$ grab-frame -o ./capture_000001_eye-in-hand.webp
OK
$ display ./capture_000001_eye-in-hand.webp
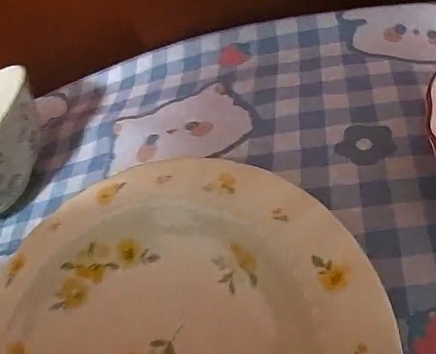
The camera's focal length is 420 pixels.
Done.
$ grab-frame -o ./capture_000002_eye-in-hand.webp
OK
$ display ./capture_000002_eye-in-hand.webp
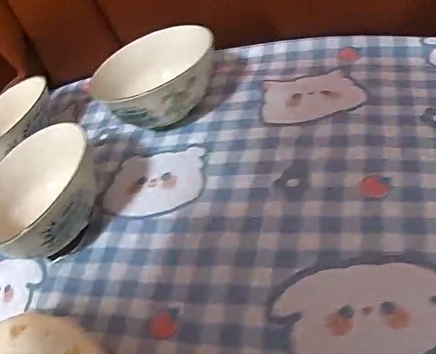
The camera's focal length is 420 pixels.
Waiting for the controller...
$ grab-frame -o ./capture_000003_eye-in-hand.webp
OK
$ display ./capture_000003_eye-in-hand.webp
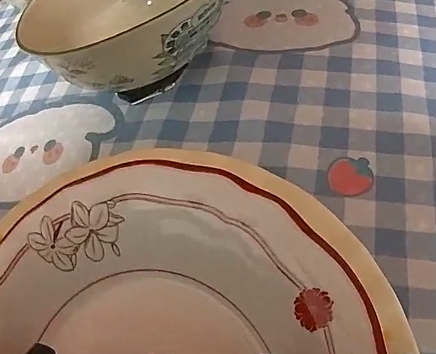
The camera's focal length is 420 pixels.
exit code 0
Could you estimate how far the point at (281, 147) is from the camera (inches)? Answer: 8
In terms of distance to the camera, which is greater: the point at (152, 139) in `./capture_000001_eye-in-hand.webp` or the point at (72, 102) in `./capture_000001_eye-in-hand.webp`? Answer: point at (72, 102) in `./capture_000001_eye-in-hand.webp`
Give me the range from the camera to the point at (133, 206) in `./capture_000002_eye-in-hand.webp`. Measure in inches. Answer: 14
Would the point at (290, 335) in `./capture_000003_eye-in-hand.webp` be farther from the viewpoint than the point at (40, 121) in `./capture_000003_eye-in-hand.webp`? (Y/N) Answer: N
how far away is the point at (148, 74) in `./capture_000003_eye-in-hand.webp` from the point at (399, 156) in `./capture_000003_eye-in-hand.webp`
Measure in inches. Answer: 5
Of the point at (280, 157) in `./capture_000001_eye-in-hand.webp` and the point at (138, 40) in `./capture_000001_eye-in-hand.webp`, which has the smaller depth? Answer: point at (280, 157) in `./capture_000001_eye-in-hand.webp`
